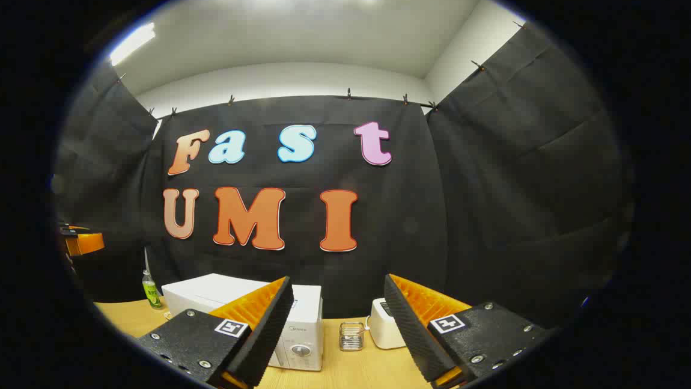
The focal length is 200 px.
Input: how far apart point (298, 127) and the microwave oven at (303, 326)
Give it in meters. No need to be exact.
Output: 0.93 meters.
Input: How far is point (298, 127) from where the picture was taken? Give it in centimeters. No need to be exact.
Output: 89 centimeters.
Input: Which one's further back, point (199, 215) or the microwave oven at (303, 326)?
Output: Point (199, 215).
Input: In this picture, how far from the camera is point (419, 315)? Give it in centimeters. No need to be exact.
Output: 9 centimeters.
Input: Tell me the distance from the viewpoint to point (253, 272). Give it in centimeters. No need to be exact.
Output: 69 centimeters.
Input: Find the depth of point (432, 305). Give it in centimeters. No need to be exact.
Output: 9 centimeters.
